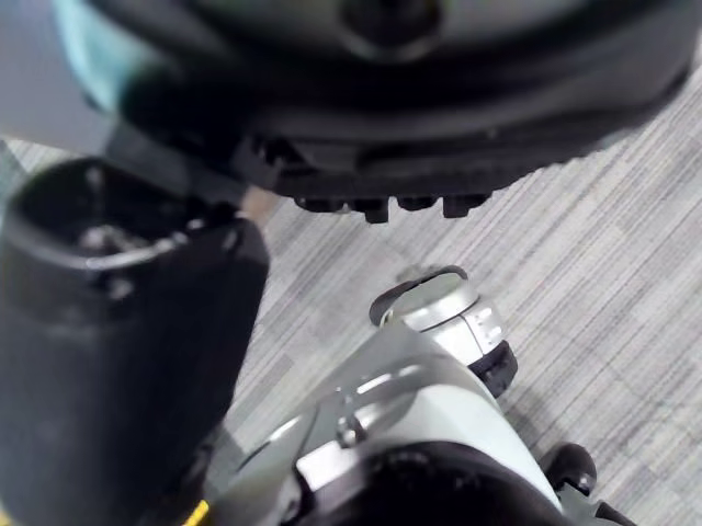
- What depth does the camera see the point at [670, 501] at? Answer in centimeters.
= 54.9
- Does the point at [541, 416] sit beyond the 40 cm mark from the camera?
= Yes.
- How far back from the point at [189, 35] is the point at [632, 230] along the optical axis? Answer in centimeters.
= 51.6
